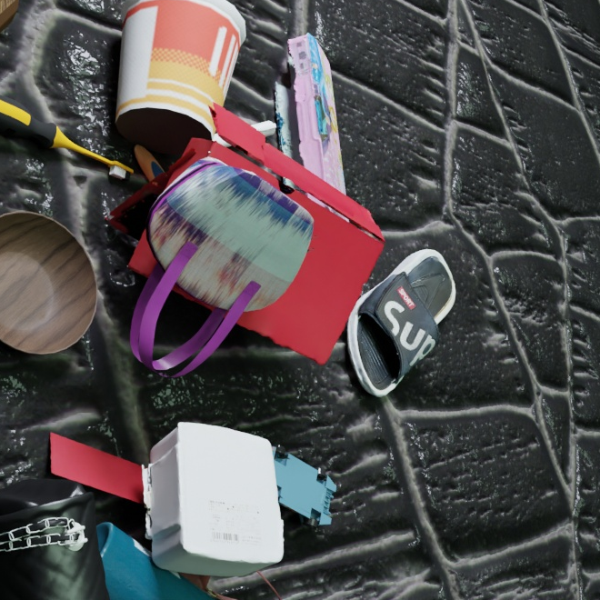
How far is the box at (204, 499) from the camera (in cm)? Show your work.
Endpoints: (212, 425), (212, 577)
Actual size ≈ 12.3 cm
Apparent size = 577 - 425 = 152 px
Focal length ≈ 830 px
Depth = focal length × actual size / apparent size = 830 × 12.3 / 152 = 67.2 cm
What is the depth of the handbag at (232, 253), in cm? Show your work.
Endpoints: (266, 181), (143, 364)
Actual size ≈ 17.4 cm
Apparent size = √((266 - 143)² + (364 - 181)²) = 220 px
Depth = focal length × actual size / apparent size = 830 × 17.4 / 220 = 65.6 cm
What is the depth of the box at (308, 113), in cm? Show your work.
Endpoints: (308, 34), (326, 182)
Actual size ≈ 17.8 cm
Apparent size = √((326 - 308)² + (182 - 34)²) = 149 px
Depth = focal length × actual size / apparent size = 830 × 17.8 / 149 = 99.2 cm
